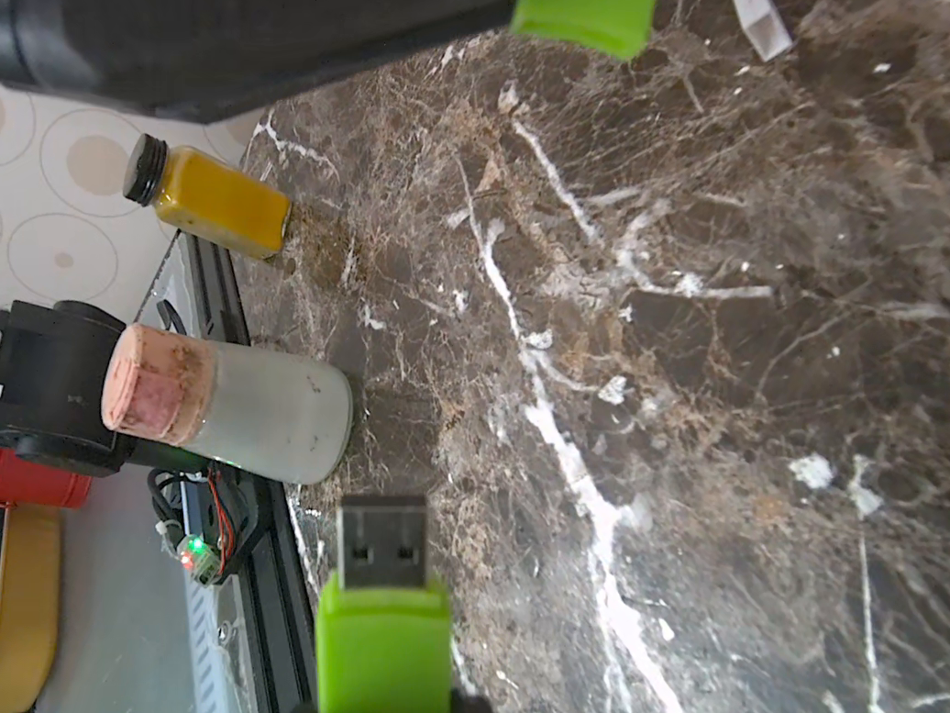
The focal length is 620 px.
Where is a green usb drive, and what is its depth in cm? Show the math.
Position in the image: (382, 655)
Opposite edges: (317, 674), (452, 674)
Apparent size = 452 - 317 = 135 px
Actual size ~ 1.8 cm
Depth = focal length * actual size / apparent size = 620 * 1.8 / 135 = 8.3 cm
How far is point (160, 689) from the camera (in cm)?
43.2
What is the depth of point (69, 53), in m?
0.068
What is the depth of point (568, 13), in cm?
8.3
